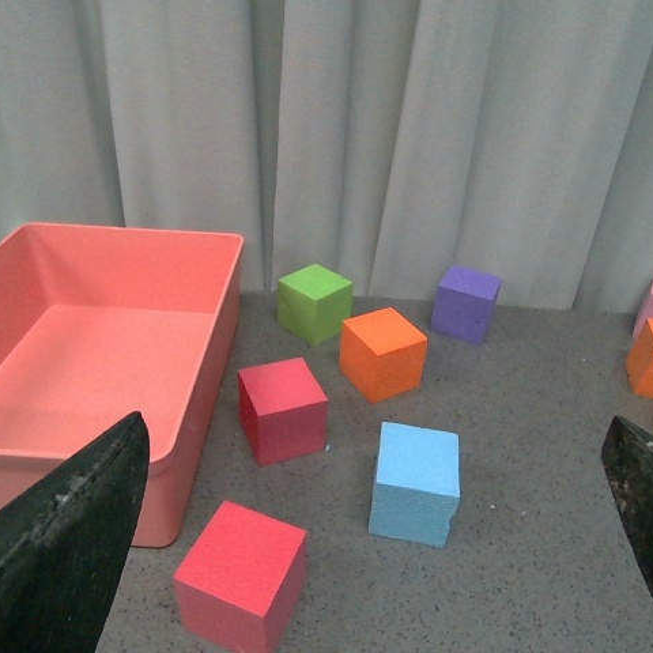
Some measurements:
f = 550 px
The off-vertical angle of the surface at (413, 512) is 2 deg.
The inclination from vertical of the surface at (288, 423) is 2 deg.
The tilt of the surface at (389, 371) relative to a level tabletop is 89 deg.
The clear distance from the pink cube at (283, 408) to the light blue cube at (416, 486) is 5 centimeters.
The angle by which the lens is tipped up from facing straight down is 57 deg.
